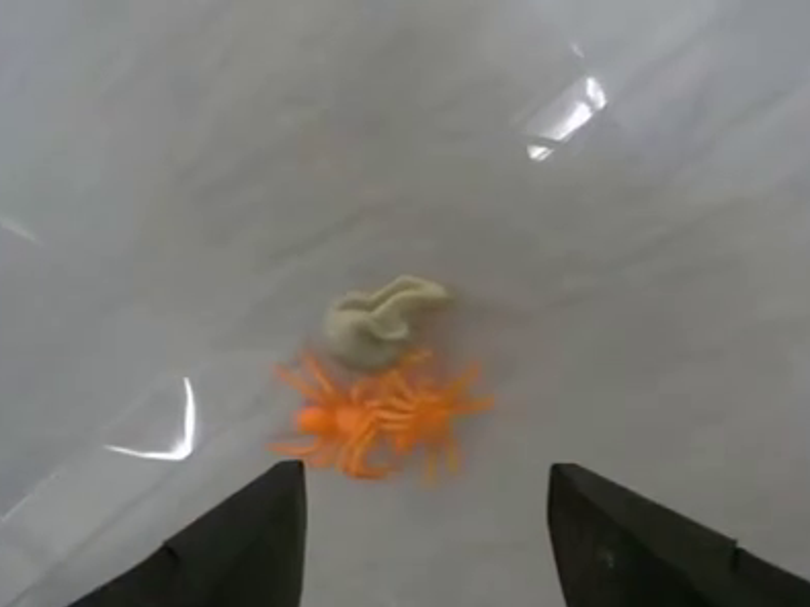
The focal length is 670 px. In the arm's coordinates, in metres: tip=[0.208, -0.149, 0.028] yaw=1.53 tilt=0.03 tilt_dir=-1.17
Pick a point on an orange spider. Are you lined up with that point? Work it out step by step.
Orange spider: pixel (374, 417)
Going straight down, the gripper lands at: (420, 401)
Error right in the picture ≈ -0.010 m
Error up in the picture ≈ -0.003 m
Picture right, in the arm's axes = (cos(yaw), sin(yaw)) = (cos(1.53), sin(1.53)) = (0.041, 0.999)
Picture up, in the arm's axes = (-sin(yaw), cos(yaw)) = (-0.999, 0.041)
Move = error right · picture right + error up · picture up = -0.010 · (0.041, 0.999) + (-0.003) · (-0.999, 0.041) = (0.003, -0.010) m
Target = tip + move = (0.208, -0.149) + (0.003, -0.010) = (0.211, -0.159) m
Distance to move = √(0.003² + (-0.010)²) = 0.010 m
Lined up (within 0.02 m)? 0.010 < 0.02, so yes
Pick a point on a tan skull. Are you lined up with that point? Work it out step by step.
Tan skull: pixel (380, 325)
Going straight down, the gripper lands at: (420, 401)
Error right in the picture ≈ -0.009 m
Error up in the picture ≈ 0.018 m
Picture right, in the arm's axes = (cos(yaw), sin(yaw)) = (cos(1.53), sin(1.53)) = (0.041, 0.999)
Picture up, in the arm's axes = (-sin(yaw), cos(yaw)) = (-0.999, 0.041)
Move = error right · picture right + error up · picture up = -0.009 · (0.041, 0.999) + 0.018 · (-0.999, 0.041) = (-0.018, -0.008) m
Target = tip + move = (0.208, -0.149) + (-0.018, -0.008) = (0.190, -0.157) m
Distance to move = √((-0.018)² + (-0.008)²) = 0.01970 m
Lined up (within 0.02 m)? 0.01970 < 0.02, so yes
